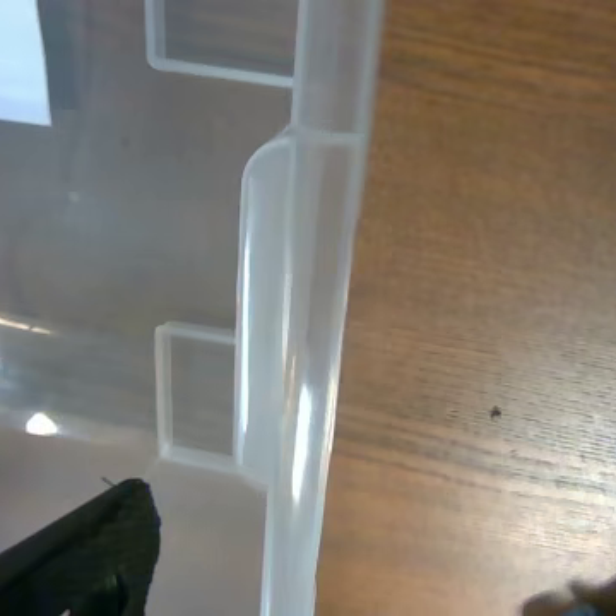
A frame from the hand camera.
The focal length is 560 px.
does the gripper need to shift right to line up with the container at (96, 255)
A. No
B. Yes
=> A. No
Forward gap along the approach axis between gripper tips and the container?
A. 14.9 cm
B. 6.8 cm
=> A. 14.9 cm
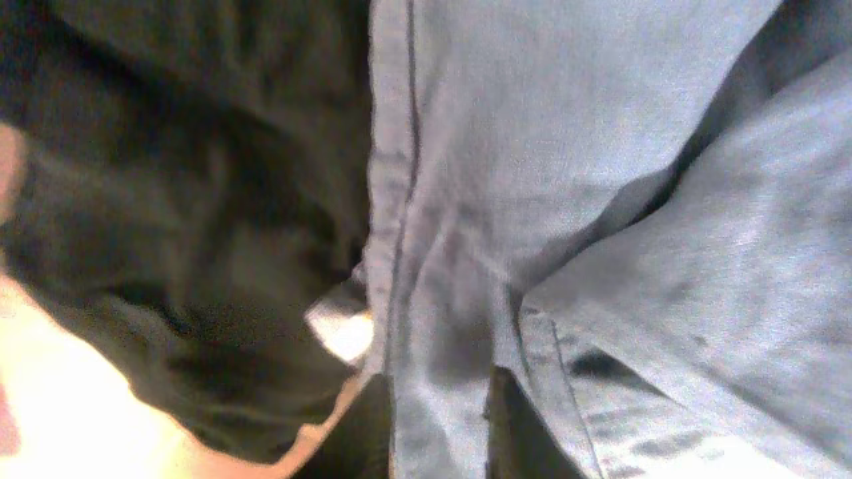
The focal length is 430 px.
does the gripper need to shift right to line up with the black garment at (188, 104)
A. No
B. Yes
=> A. No
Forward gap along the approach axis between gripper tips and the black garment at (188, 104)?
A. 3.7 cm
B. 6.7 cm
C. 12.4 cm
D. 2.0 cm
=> B. 6.7 cm
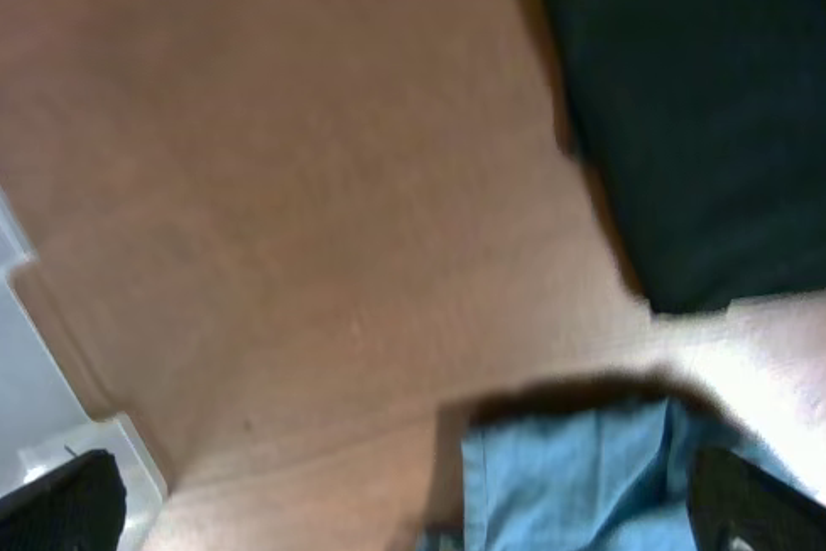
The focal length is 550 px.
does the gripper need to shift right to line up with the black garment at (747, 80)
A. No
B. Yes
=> B. Yes
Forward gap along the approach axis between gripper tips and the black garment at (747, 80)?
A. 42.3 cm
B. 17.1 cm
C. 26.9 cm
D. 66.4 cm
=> B. 17.1 cm
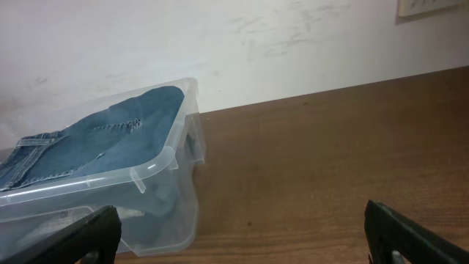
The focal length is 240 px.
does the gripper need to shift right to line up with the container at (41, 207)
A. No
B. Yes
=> A. No
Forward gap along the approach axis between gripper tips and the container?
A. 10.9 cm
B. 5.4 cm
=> A. 10.9 cm
